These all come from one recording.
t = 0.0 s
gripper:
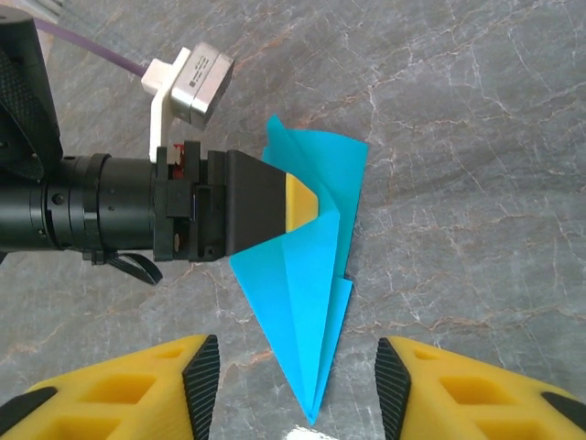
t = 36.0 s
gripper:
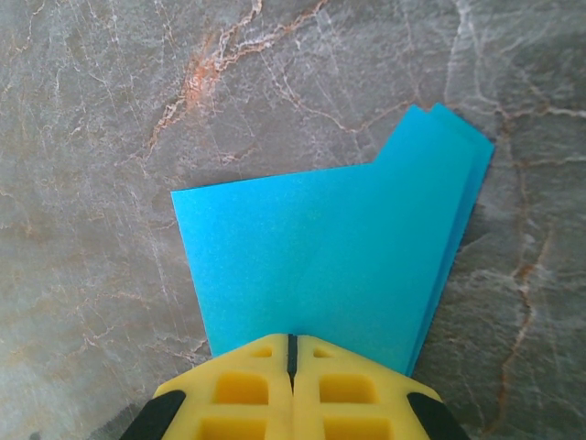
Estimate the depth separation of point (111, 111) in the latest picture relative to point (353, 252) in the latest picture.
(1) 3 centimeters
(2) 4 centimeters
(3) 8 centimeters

(2)

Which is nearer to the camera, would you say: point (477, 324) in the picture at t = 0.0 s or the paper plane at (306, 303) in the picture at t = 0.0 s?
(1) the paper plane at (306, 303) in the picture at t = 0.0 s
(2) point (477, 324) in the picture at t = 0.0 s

(2)

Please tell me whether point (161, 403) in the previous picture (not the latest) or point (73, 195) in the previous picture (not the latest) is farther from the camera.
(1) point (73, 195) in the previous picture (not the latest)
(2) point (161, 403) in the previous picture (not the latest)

(1)

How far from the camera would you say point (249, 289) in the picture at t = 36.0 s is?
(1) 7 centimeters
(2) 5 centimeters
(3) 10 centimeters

(3)

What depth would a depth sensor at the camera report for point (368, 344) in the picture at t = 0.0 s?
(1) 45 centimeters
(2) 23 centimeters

(2)

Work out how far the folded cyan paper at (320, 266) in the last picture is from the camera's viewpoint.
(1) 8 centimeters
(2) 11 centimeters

(1)

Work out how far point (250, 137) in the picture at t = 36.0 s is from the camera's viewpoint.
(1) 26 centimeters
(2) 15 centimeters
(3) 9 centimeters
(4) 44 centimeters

(3)

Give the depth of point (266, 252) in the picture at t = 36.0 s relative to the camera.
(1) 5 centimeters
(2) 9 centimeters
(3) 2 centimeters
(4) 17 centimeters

(2)

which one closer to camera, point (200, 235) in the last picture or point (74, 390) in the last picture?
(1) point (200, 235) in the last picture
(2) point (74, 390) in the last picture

(1)

